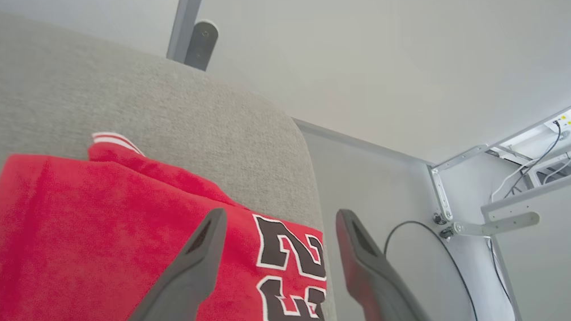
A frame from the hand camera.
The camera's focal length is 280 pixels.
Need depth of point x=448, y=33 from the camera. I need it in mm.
635 mm.
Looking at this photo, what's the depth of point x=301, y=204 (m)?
0.302 m.
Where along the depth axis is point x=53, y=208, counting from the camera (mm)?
149 mm.
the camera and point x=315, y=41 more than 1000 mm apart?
No.
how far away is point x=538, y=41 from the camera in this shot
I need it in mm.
667 mm.
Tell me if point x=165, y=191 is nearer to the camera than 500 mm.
Yes.
